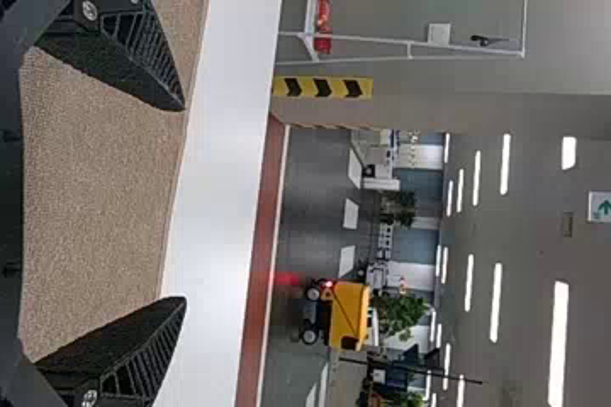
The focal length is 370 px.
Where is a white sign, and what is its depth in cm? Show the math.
Location: (605, 200)
Edge pixels: (605, 192), (605, 223)
Apparent size = 223 − 192 = 31 px
True size ≈ 22.9 cm
Depth = focal length × true size / apparent size = 370 × 22.9 / 31 = 273.3 cm
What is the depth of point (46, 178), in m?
0.242
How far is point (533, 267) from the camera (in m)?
4.620
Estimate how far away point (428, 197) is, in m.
13.787
